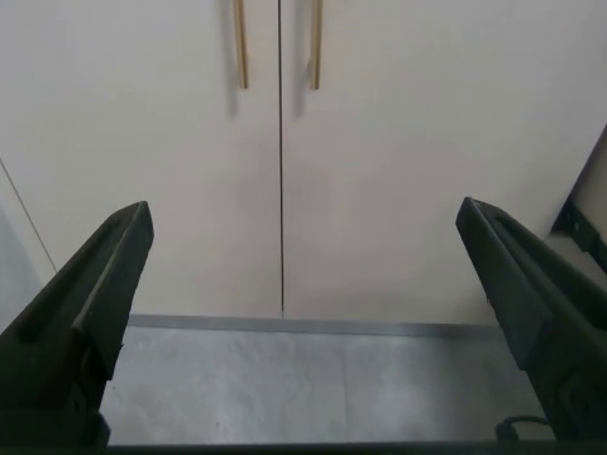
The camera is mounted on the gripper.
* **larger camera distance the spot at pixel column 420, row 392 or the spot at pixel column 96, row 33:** spot at pixel column 420, row 392
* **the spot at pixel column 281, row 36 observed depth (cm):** 43
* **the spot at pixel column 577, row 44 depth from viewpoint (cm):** 45
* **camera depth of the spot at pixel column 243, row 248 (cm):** 63
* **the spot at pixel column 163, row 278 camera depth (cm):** 68
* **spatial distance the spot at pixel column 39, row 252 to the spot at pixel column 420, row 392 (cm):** 70
